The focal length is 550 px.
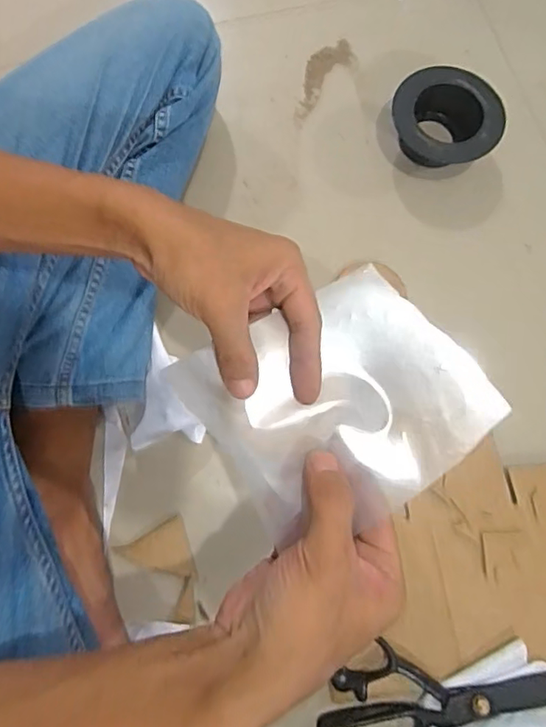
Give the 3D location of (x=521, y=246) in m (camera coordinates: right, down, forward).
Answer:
(0.246, -0.127, 0.565)

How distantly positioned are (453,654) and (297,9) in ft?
2.184

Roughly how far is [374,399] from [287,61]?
1.422 feet

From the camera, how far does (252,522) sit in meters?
0.518

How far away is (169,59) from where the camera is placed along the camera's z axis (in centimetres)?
43.1

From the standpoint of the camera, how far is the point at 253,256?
0.312 meters

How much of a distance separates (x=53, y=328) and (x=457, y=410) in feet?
1.066

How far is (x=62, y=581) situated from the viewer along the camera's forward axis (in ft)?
1.336

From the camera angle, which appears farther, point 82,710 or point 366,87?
point 366,87

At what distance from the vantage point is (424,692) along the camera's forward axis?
0.508m

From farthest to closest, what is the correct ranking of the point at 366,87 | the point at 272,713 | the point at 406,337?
1. the point at 366,87
2. the point at 406,337
3. the point at 272,713

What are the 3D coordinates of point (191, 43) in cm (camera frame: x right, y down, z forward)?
(-7.5, -29.2, 43.9)

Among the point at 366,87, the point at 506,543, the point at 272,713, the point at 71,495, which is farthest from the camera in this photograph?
the point at 366,87

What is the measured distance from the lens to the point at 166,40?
0.427 metres

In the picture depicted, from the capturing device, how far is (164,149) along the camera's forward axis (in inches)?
17.93

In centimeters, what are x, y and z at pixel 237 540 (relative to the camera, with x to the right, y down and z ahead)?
(-3.6, 14.2, 51.4)

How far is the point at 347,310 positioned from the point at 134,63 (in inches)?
11.34

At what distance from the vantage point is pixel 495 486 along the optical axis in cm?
52.9

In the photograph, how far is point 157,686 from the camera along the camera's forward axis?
313 millimetres

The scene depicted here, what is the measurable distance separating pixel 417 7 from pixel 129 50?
376 mm

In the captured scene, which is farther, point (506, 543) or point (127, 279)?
point (506, 543)

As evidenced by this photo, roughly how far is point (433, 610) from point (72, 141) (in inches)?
19.24

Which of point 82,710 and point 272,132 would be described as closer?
point 82,710
